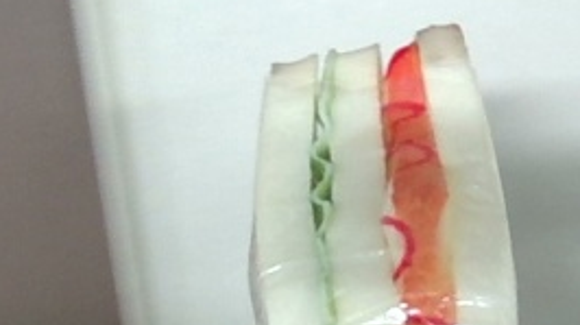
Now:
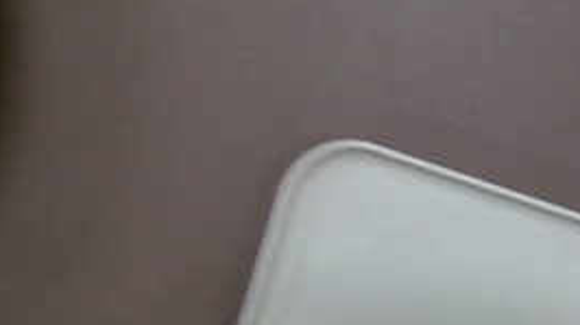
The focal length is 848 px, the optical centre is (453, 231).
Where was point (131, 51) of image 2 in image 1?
out of view
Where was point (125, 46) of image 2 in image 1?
out of view
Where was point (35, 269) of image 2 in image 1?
out of view
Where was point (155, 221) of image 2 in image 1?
out of view
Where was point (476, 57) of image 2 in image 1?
out of view
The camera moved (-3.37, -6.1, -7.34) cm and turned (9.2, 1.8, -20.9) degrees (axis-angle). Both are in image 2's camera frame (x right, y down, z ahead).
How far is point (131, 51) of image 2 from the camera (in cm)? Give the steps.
Same point in image 1: out of view, so can't triangulate
Estimated depth: about 38.8 cm
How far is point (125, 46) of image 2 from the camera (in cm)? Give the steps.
Same point in image 1: out of view, so can't triangulate
Estimated depth: about 38.8 cm
